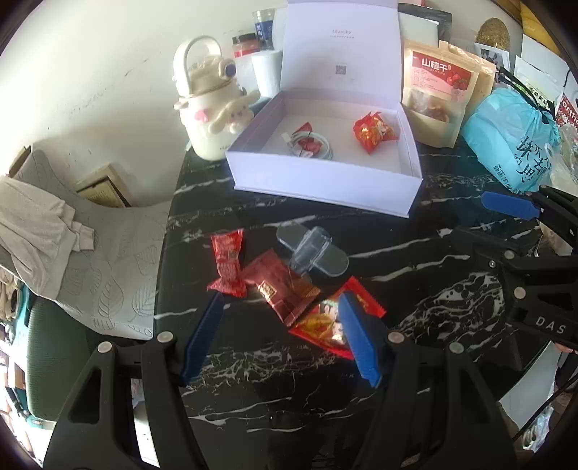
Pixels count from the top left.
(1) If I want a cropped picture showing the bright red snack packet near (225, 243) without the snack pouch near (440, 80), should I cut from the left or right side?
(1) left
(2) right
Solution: (2)
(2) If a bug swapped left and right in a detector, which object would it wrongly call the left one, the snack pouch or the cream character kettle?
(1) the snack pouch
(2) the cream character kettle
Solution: (1)
